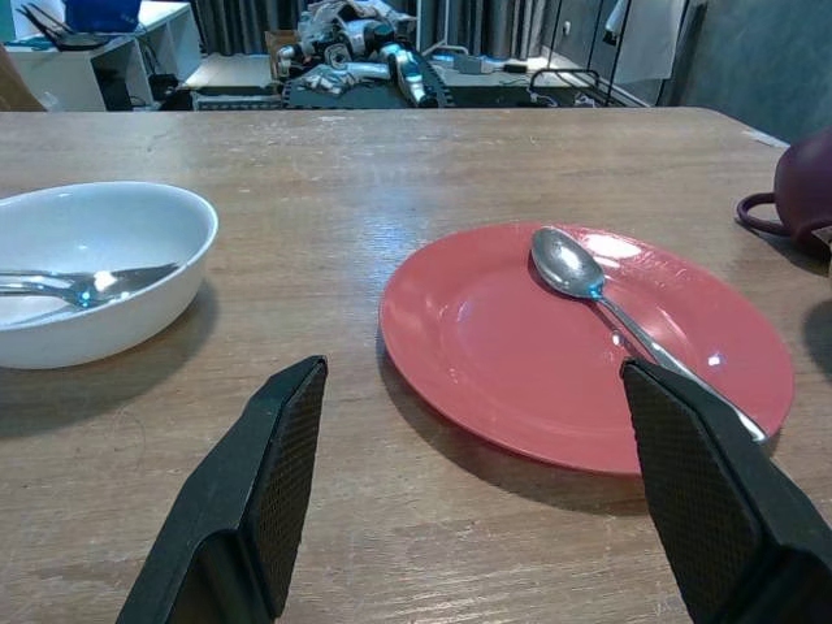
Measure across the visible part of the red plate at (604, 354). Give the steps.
True span ≈ 18.7 cm
Edges: (383, 299), (792, 401)
Apparent span = √((792 − 383)² + (401 − 299)²) = 422 px
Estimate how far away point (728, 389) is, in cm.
24.2
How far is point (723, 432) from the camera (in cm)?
7.8
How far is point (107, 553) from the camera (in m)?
0.18
